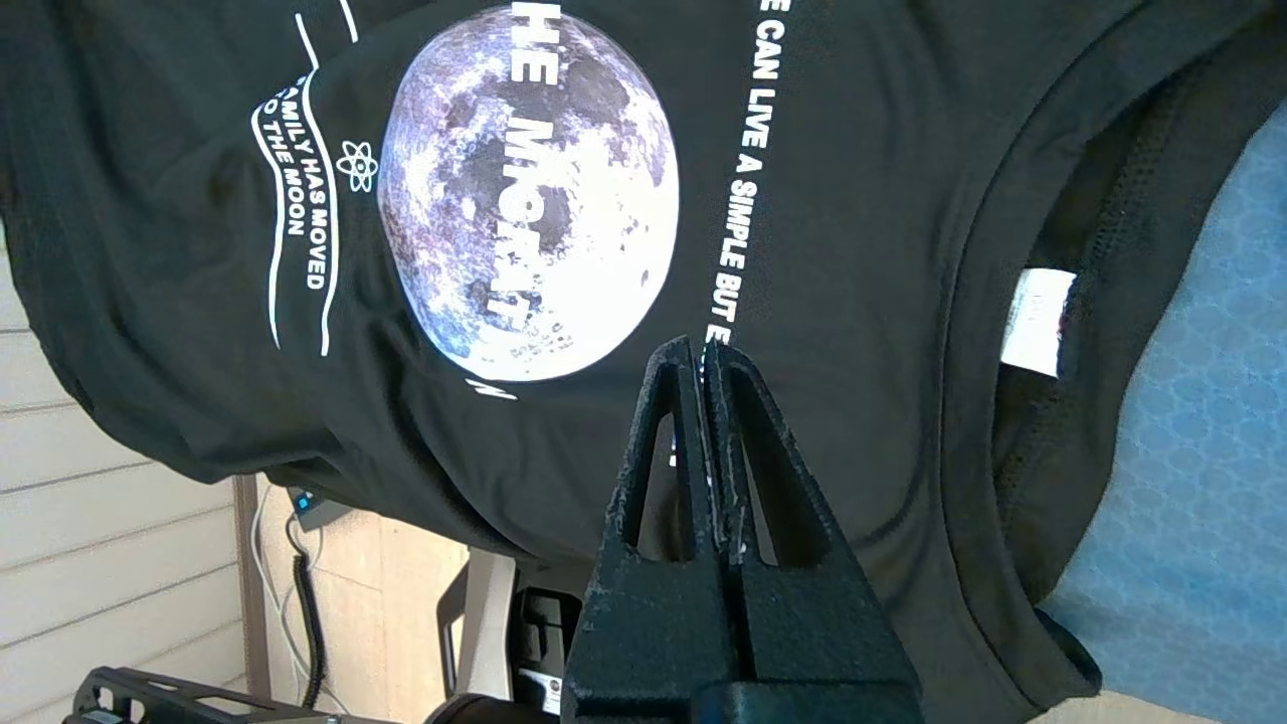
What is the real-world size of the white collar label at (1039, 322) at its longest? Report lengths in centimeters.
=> 2.7 centimeters.
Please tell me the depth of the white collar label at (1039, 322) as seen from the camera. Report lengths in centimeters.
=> 17.1 centimeters.
